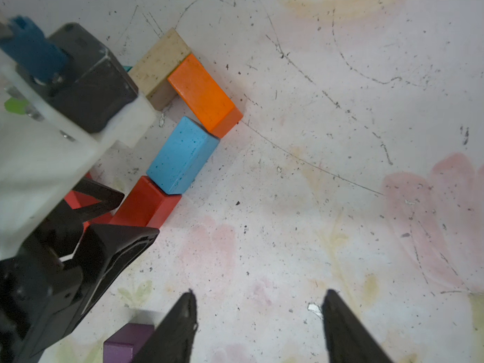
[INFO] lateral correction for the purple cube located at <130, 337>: left
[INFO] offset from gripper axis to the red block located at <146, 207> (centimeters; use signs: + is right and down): (-9.3, 2.4)
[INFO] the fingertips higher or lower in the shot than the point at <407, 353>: higher
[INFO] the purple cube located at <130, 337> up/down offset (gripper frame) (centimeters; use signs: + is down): 12.2
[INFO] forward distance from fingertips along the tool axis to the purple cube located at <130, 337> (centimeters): 5.8
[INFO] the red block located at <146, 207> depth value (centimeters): 19.7
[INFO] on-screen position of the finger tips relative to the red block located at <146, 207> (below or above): below
